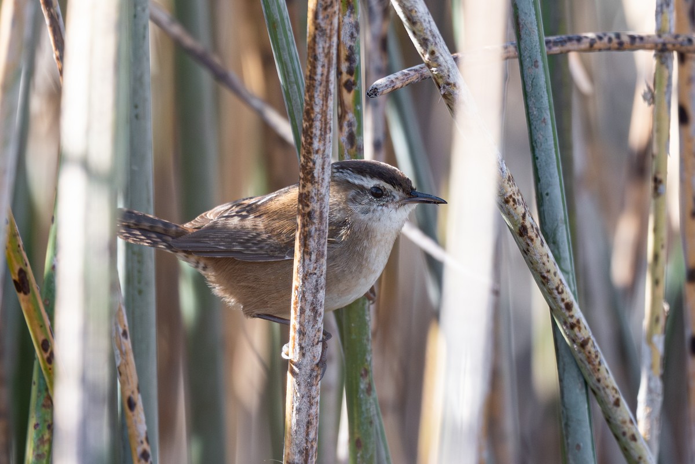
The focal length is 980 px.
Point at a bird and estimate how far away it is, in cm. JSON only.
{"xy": [270, 237], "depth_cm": 34.0}
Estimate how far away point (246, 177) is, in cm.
41.5
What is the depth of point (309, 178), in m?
0.243
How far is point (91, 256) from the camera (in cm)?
21.4
